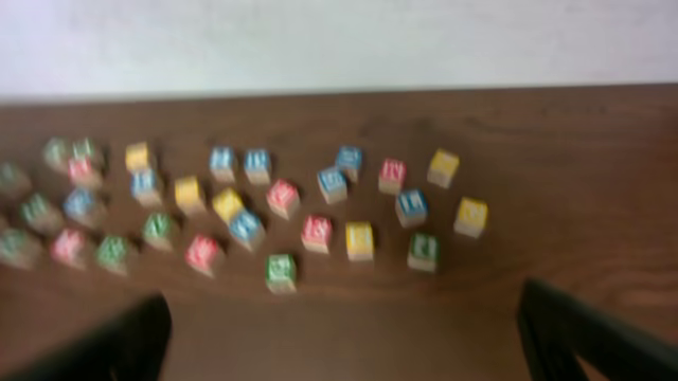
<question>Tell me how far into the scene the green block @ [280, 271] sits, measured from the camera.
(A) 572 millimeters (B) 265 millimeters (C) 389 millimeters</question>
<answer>(C)</answer>
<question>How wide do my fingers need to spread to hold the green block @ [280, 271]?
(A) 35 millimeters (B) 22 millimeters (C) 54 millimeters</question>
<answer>(A)</answer>
